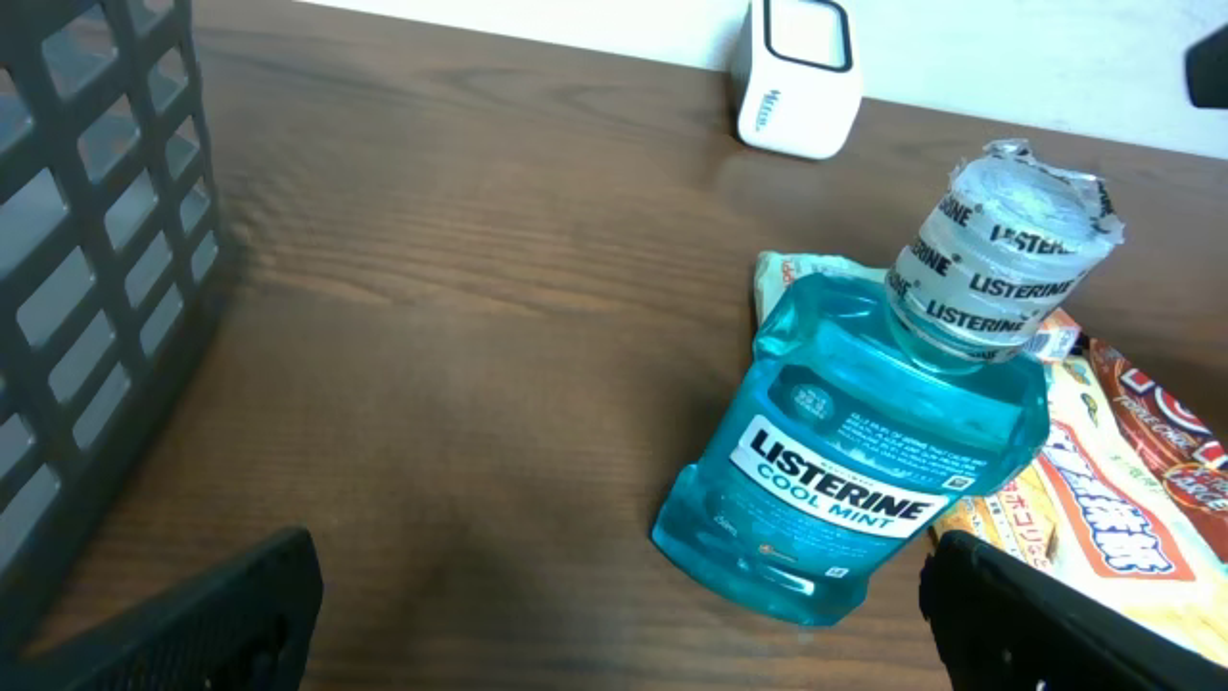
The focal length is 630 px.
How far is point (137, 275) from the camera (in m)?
0.194
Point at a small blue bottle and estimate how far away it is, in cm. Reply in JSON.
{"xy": [885, 423], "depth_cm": 15.4}
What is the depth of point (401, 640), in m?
0.202
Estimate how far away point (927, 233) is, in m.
0.134
